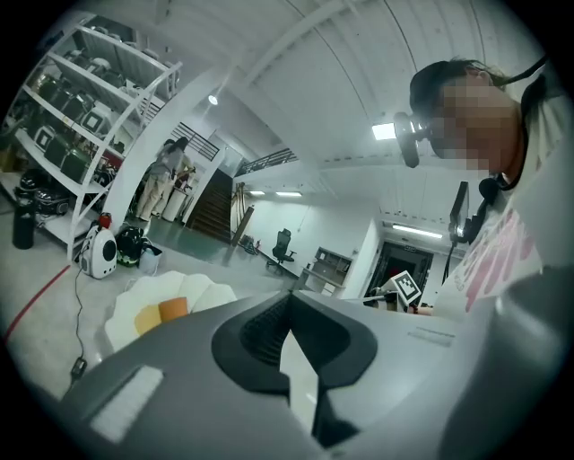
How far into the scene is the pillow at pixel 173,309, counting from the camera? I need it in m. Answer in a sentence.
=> The pillow at pixel 173,309 sits about 0.60 m away.
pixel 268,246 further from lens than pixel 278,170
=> Yes
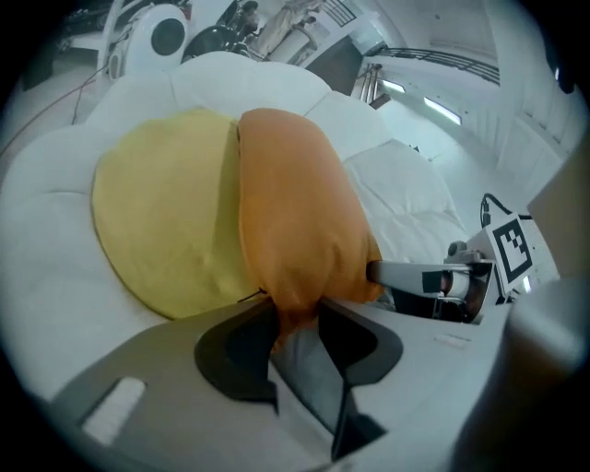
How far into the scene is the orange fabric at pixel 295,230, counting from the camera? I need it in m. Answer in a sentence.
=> The orange fabric at pixel 295,230 sits about 0.10 m away.
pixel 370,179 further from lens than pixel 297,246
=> Yes
